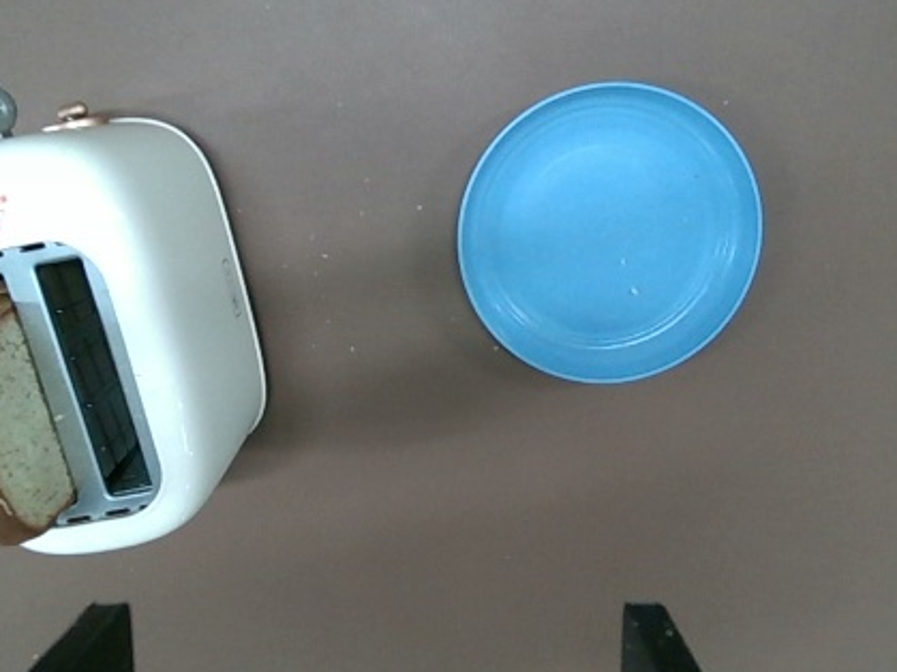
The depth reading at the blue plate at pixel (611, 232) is 21.8 in.
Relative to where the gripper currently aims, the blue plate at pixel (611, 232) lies 5.1 in to the right and 3.0 in up.
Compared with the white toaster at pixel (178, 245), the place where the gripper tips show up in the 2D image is lower.
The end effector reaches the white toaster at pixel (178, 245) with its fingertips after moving 5.0 in to the left, 2.8 in up and 11.5 in forward.
